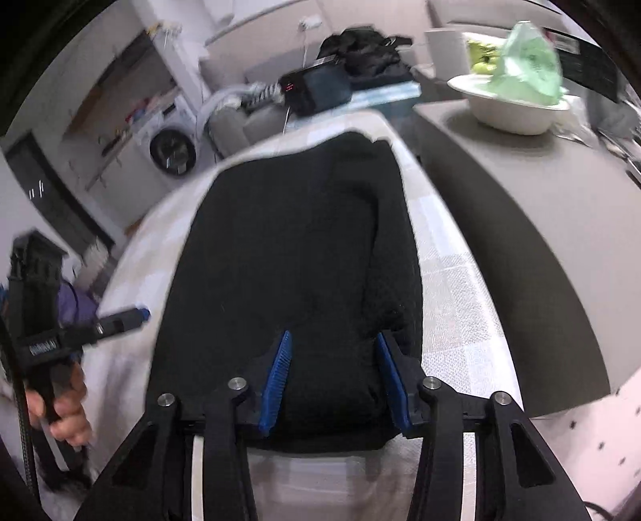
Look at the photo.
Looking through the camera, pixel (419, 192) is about 0.244 m away.
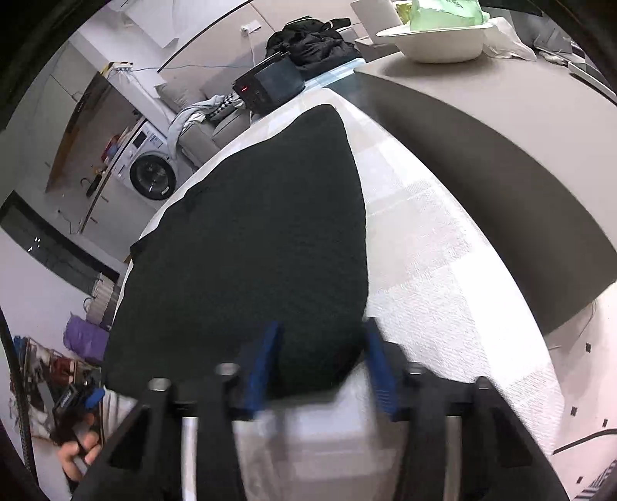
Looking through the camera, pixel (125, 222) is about 2.082 m away.
